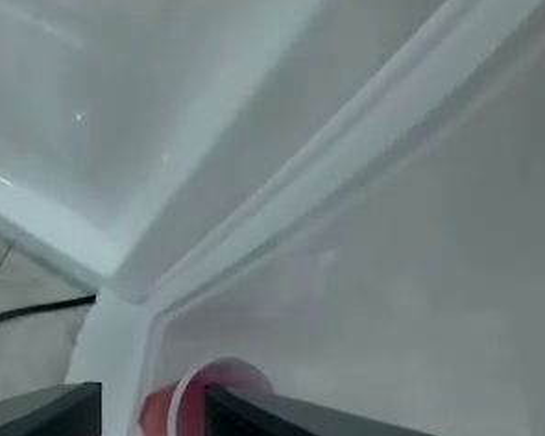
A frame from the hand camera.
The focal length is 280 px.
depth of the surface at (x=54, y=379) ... 17.8 cm
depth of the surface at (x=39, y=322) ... 19.4 cm
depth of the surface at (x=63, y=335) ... 20.4 cm
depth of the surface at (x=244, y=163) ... 13.7 cm
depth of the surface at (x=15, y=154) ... 15.1 cm
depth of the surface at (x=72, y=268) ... 21.0 cm
